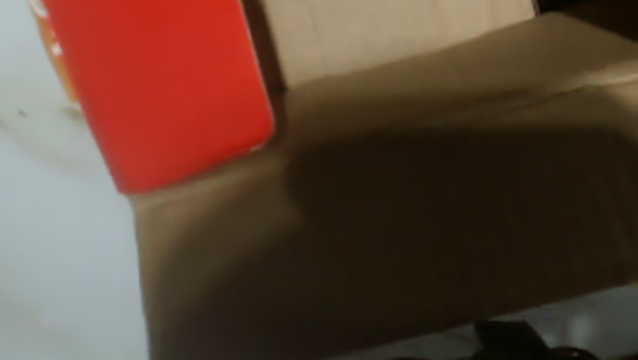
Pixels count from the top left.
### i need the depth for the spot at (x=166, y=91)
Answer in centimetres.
22.1 cm.

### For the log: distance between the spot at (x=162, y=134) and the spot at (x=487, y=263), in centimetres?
10.1 cm.

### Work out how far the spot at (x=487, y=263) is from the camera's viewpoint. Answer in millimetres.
228 mm.

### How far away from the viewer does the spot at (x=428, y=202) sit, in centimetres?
24.3 cm.

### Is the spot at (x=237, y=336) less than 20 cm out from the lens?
No.

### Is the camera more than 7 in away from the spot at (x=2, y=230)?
Yes.

